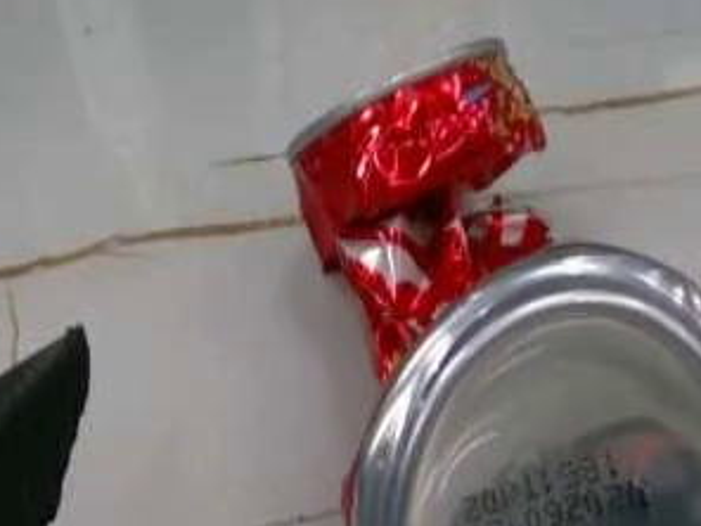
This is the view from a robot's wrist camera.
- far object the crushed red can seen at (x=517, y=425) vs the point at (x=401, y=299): The point at (x=401, y=299)
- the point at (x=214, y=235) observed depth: 20.5 cm
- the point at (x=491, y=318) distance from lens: 10.4 cm
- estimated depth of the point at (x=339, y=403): 15.7 cm
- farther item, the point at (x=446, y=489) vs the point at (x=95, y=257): The point at (x=95, y=257)
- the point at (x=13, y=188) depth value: 24.2 cm
